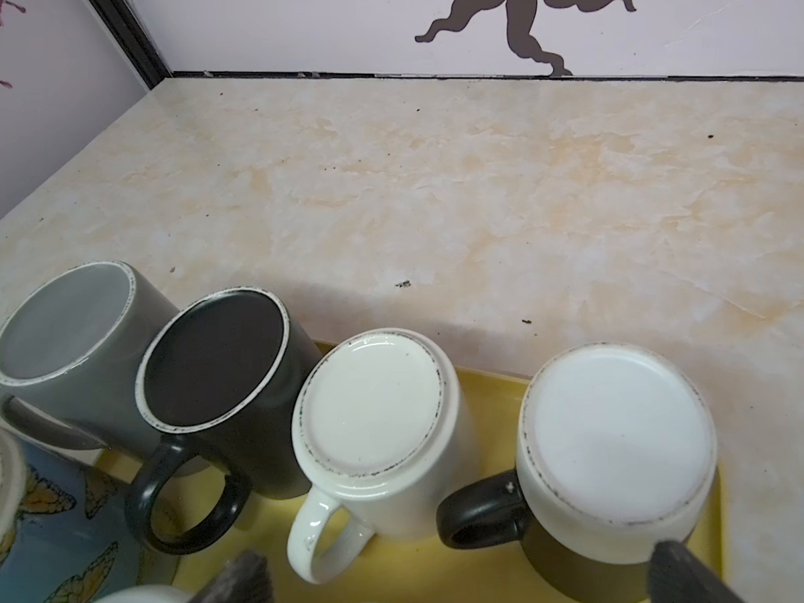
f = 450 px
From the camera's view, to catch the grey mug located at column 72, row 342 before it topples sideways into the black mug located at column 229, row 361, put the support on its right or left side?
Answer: Right.
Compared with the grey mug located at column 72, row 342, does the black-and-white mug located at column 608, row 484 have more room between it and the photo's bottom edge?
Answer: No.
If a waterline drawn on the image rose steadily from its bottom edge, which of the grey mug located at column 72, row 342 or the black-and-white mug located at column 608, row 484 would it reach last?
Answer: The grey mug.
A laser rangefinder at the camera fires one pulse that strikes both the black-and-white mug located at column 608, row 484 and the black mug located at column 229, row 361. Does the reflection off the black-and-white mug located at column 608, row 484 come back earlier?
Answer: Yes.
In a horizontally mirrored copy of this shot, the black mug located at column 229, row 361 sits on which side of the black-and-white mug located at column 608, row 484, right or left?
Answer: Right.
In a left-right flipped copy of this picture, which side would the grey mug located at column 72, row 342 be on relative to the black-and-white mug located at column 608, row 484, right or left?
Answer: Right.
